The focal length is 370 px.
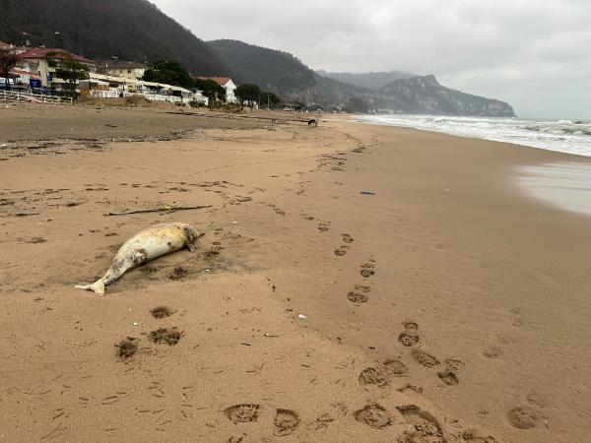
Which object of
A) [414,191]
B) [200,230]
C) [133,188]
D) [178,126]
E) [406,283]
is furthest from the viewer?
[178,126]

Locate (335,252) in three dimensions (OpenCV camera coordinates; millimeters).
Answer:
(527, 410, 4914)

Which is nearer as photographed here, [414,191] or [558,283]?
[558,283]

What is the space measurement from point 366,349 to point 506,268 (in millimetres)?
2647

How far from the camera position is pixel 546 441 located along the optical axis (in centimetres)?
231

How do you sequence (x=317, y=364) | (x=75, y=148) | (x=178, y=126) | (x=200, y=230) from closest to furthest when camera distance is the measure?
(x=317, y=364), (x=200, y=230), (x=75, y=148), (x=178, y=126)

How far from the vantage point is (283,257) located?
4.65 m

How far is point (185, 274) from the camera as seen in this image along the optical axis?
4.04 meters

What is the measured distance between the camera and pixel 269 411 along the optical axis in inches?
93.6

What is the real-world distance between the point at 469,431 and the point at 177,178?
7.52m

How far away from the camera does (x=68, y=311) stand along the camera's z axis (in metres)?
3.17

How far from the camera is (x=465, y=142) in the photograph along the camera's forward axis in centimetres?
2291

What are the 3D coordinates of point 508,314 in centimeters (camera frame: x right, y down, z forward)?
(207, 90, 361)

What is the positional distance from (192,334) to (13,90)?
51.9 meters

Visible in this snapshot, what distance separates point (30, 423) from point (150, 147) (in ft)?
37.8

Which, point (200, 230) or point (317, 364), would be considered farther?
point (200, 230)

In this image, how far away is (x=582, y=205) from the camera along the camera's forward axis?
25.9 feet

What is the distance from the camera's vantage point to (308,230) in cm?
565

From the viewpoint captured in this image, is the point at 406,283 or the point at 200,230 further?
the point at 200,230

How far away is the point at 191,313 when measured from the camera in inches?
131

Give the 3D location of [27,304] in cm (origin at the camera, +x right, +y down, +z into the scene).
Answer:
(-233, 72, 322)

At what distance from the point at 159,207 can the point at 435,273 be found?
14.4ft

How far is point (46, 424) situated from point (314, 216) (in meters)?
4.74
